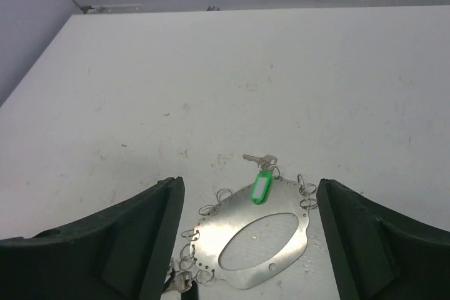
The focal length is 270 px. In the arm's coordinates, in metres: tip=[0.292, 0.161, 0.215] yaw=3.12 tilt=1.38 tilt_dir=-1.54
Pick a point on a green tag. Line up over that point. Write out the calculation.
Green tag: at (262, 184)
Going straight down, the gripper lands at: (294, 246)
Gap right in the image ≈ -0.039 m
Gap up in the image ≈ 0.083 m
Image right, in the arm's axes = (cos(yaw), sin(yaw)) = (cos(3.12), sin(3.12)) = (-1.000, 0.022)
Image up, in the arm's axes = (-sin(yaw), cos(yaw)) = (-0.022, -1.000)
Move = gap right · image right + gap up · image up = -0.039 · (-1.000, 0.022) + 0.083 · (-0.022, -1.000) = (0.037, -0.084) m
Goal = tip + move = (0.292, 0.161) + (0.037, -0.084) = (0.329, 0.077) m
Distance to move = √(0.037² + (-0.084)²) = 0.092 m
Already lined up (within 0.02 m)? 0.092 ≥ 0.02, so no
